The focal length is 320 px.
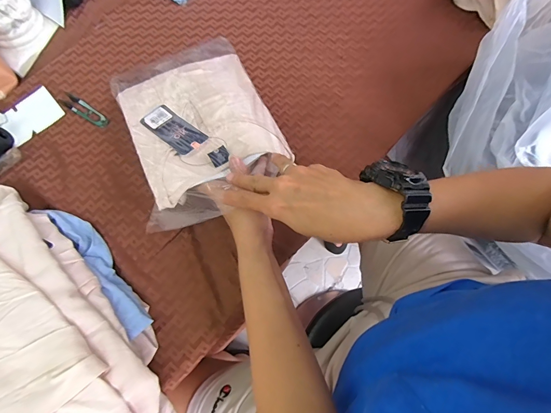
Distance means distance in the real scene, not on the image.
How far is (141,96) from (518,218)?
524 millimetres

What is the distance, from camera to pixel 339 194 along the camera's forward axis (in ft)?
0.958

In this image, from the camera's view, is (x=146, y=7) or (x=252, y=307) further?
(x=146, y=7)

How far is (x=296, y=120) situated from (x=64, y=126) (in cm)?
38.8

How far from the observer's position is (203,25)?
60.7cm

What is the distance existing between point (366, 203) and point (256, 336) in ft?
0.598

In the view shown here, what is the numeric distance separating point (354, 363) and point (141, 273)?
0.311 m

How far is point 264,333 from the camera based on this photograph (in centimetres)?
34.4

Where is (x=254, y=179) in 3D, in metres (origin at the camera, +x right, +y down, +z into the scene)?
(-0.023, -0.030, 0.355)

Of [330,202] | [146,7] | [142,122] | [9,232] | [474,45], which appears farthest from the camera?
[146,7]

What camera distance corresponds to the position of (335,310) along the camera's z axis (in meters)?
0.614

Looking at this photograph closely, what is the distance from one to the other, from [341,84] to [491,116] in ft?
0.762

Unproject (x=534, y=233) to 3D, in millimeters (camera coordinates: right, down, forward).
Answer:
(255, 27, 320)

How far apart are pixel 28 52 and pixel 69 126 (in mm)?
203

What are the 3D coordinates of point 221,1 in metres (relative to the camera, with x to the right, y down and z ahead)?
(-0.104, -0.393, 0.625)

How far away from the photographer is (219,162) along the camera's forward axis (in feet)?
1.409

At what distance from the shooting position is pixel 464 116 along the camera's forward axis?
0.457 m

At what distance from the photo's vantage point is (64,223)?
463 mm

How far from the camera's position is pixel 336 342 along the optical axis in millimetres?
504

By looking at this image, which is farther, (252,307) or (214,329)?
(214,329)

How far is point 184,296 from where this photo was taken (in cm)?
45.7

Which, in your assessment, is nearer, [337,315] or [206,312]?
[206,312]

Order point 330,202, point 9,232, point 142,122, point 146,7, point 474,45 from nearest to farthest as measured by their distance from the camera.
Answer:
point 330,202, point 9,232, point 142,122, point 474,45, point 146,7
